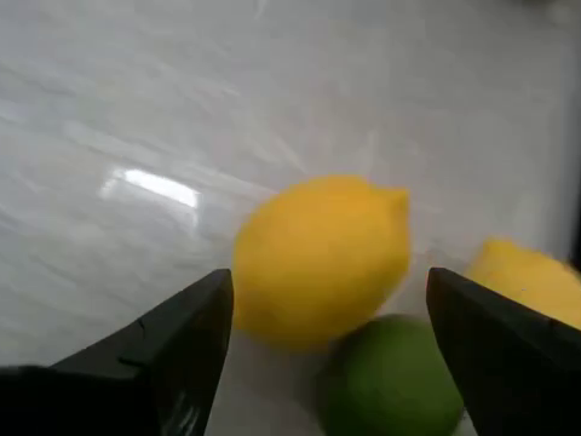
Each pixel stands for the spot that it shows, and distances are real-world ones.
### how far between pixel (521, 355) and pixel (504, 199)
16.1 centimeters

### Quick one: depth of pixel (421, 56)?
20.9 centimeters

### Give me the range from the camera to pixel (160, 99).
18.0 centimeters

### Need depth of pixel (521, 355) from the camera.
6.8 centimeters

### In terms of depth, which comes first from the camera: pixel (259, 114) or pixel (203, 292)?
Pixel (203, 292)

